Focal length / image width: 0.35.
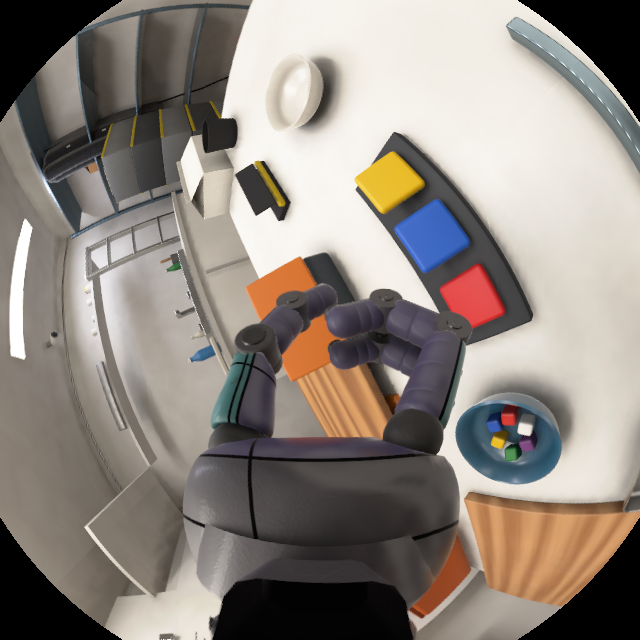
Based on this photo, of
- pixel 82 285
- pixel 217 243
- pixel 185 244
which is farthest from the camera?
pixel 82 285

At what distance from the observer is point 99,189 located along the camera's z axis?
60.88 inches

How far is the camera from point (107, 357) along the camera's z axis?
54.66 inches

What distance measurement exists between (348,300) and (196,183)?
1.655 ft

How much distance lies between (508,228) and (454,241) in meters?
0.04

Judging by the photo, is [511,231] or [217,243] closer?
[511,231]

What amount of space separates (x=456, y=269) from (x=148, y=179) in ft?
6.46

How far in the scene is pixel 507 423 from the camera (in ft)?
0.43

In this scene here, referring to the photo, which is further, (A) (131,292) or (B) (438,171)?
(A) (131,292)

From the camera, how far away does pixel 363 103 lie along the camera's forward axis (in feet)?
0.47

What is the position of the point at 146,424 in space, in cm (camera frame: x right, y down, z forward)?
(-177.3, 106.8, 166.3)

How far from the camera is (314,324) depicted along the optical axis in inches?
10.16

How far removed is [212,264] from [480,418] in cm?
141.1

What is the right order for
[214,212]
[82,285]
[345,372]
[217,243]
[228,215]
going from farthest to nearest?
[82,285] > [228,215] > [217,243] > [214,212] > [345,372]

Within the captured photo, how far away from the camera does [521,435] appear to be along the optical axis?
132mm

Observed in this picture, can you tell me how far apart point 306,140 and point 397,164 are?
0.540 feet

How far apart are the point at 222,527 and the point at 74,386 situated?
10.201 feet

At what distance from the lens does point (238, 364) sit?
0.193ft

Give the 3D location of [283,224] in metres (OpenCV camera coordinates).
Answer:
(-0.063, -0.165, 0.364)

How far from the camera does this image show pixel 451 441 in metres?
0.22

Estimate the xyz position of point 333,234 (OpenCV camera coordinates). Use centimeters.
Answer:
(1.7, -10.8, 27.1)

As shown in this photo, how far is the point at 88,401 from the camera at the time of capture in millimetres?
1414

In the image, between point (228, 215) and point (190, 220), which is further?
point (228, 215)
